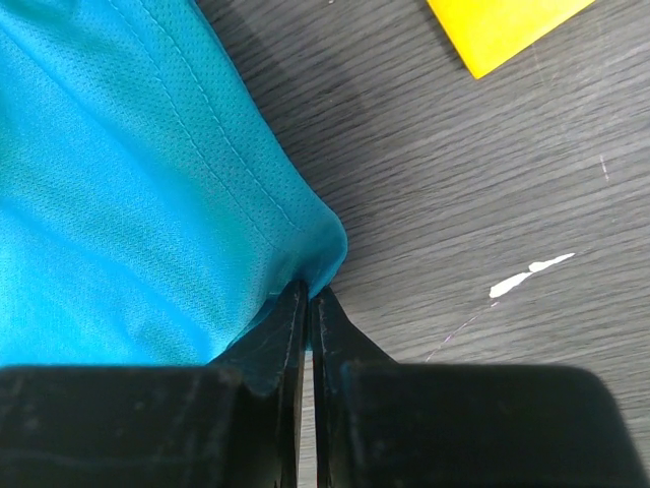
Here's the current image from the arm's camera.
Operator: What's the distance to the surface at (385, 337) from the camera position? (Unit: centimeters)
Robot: Approximately 15.6 cm
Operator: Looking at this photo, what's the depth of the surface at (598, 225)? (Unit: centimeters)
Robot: Approximately 12.4 cm
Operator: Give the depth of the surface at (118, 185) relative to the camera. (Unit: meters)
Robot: Approximately 0.138 m
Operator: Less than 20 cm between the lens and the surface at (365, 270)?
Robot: Yes
